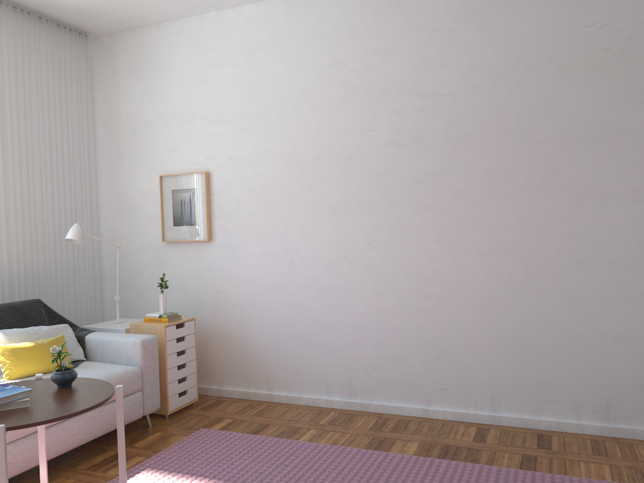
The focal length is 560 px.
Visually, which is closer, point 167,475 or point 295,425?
point 167,475

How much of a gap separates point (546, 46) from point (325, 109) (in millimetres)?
1438

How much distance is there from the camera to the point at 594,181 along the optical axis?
3230 millimetres

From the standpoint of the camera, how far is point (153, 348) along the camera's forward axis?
3.60 m

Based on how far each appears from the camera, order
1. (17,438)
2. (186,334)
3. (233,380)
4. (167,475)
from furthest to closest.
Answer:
1. (233,380)
2. (186,334)
3. (167,475)
4. (17,438)

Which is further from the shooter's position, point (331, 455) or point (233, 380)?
point (233, 380)

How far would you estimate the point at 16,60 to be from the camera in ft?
12.7

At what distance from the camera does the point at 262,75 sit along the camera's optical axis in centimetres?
403

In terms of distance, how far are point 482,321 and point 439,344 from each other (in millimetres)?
317

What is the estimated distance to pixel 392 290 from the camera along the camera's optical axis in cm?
373

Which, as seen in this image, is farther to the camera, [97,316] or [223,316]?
[97,316]

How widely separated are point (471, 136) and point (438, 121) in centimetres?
23

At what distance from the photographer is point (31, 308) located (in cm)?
368

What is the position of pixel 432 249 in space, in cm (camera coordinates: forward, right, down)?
(361, 71, -1)

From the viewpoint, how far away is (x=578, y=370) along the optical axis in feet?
10.8

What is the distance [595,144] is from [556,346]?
121 cm

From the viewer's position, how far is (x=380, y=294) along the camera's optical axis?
12.3ft

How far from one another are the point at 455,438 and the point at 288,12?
3.04 metres

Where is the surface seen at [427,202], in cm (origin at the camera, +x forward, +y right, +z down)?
(361, 68, -32)

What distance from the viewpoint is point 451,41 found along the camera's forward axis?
3.51 m

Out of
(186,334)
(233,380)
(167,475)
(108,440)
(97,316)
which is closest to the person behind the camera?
(167,475)

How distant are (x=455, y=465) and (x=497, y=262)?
1.25 metres

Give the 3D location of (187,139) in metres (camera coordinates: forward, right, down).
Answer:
(4.31, -1.04, -0.87)
